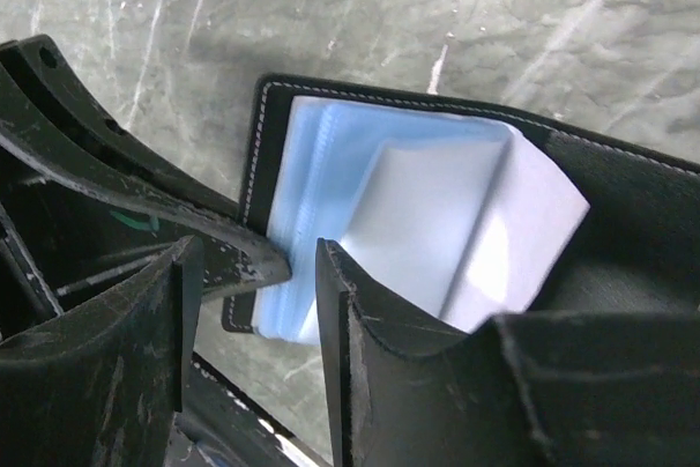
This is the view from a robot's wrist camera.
**Quick one: lateral offset from the jaws to the black card holder at (658, 253)?**
120 millimetres to the right

